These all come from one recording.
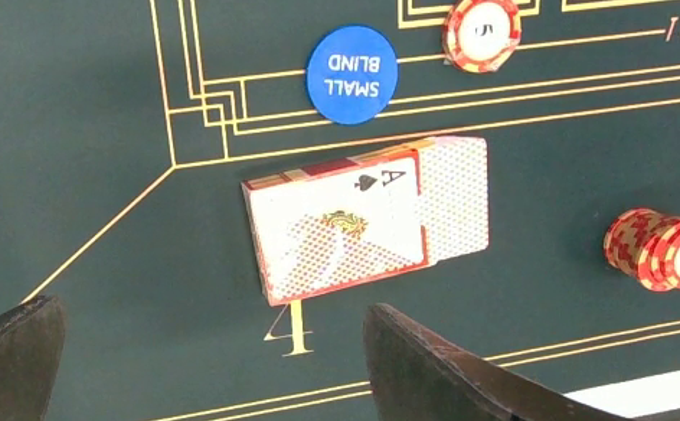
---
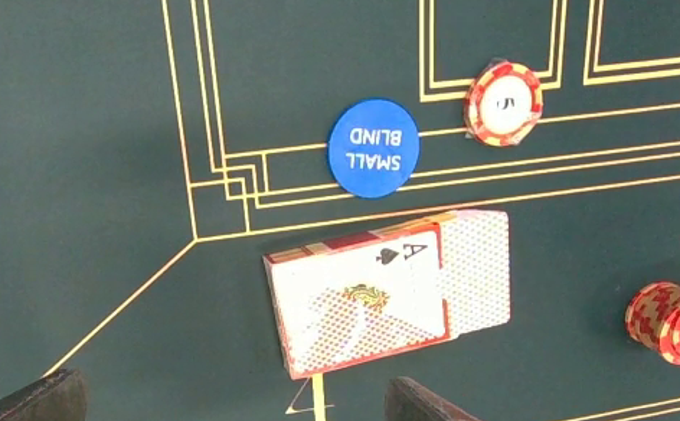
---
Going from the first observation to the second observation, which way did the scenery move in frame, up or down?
Down.
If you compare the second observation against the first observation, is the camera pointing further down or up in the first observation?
Down.
